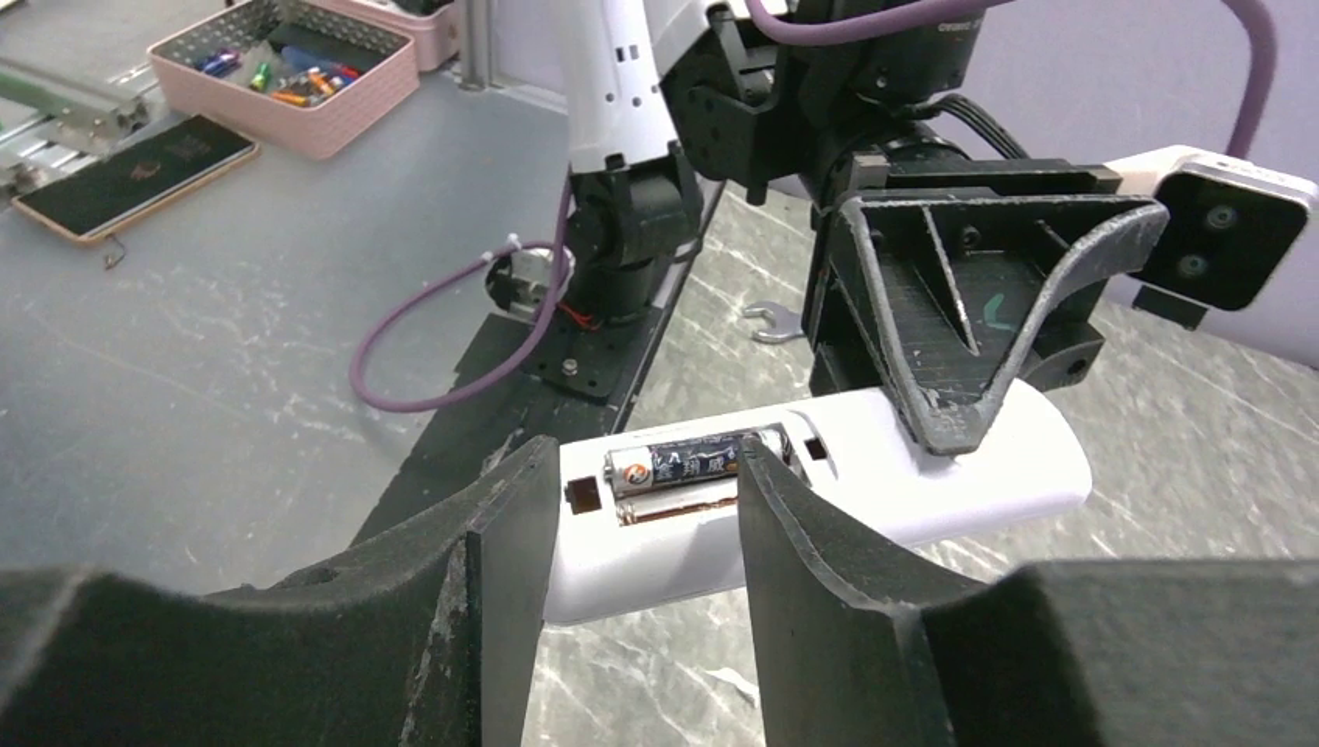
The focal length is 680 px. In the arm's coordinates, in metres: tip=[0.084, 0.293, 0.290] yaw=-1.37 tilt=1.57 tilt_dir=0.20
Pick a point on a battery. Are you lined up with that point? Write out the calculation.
Battery: pixel (694, 459)
Going straight down, the gripper lands at: (642, 467)
Offset right in the image ≈ 0.013 m
Offset up in the image ≈ 0.003 m
Image right, in the arm's axes = (cos(yaw), sin(yaw)) = (cos(-1.37), sin(-1.37)) = (0.199, -0.980)
Image up, in the arm's axes = (-sin(yaw), cos(yaw)) = (0.980, 0.199)
Move = offset right × image right + offset up × image up = 0.013 × (0.199, -0.980) + 0.003 × (0.980, 0.199) = (0.006, -0.012) m
Target = tip + move = (0.084, 0.293) + (0.006, -0.012) = (0.090, 0.281) m
Length of the move = √(0.006² + (-0.012)²) = 0.013 m
Lined up (within 0.02 m)? 0.013 < 0.02, so yes
